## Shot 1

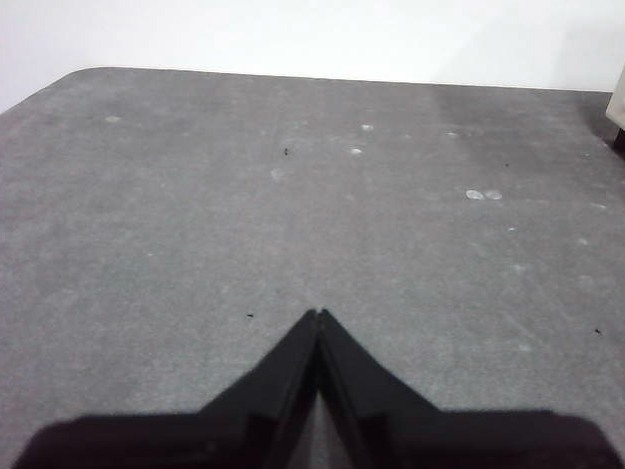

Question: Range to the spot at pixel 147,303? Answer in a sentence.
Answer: The spot at pixel 147,303 has a depth from the camera of 28.9 centimetres.

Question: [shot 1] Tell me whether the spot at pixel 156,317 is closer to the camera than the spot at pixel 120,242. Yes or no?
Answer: Yes

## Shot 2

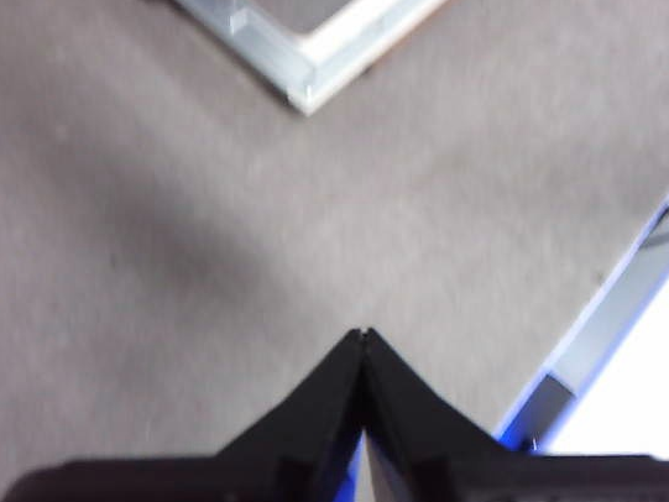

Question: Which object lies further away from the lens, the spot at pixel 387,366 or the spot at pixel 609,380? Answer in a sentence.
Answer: Checking the spot at pixel 387,366 against the spot at pixel 609,380, the farther from the camera turns out to be the spot at pixel 609,380.

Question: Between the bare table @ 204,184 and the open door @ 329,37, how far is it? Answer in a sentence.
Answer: The open door @ 329,37 and the bare table @ 204,184 are 13.8 centimetres apart.

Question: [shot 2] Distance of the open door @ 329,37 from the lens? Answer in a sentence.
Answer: The distance between the lens and the open door @ 329,37 is 39.9 centimetres.

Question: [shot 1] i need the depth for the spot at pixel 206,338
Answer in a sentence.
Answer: In camera coordinates, the spot at pixel 206,338 has a depth of 26.6 centimetres.

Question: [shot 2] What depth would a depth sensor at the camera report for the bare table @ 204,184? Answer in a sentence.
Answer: The z-distance from the camera to the bare table @ 204,184 is 40.1 centimetres.

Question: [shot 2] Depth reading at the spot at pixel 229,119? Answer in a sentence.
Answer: The distance between the lens and the spot at pixel 229,119 is 42.1 centimetres.

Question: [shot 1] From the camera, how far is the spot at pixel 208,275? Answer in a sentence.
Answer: The distance from the camera to the spot at pixel 208,275 is 31.2 centimetres.

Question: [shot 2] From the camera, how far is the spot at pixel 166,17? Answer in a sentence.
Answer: Looking through the camera, the spot at pixel 166,17 is about 44.9 centimetres away.

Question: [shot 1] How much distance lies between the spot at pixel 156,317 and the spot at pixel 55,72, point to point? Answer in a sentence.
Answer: The segment joining the spot at pixel 156,317 and the spot at pixel 55,72 has a length of 59.4 centimetres.

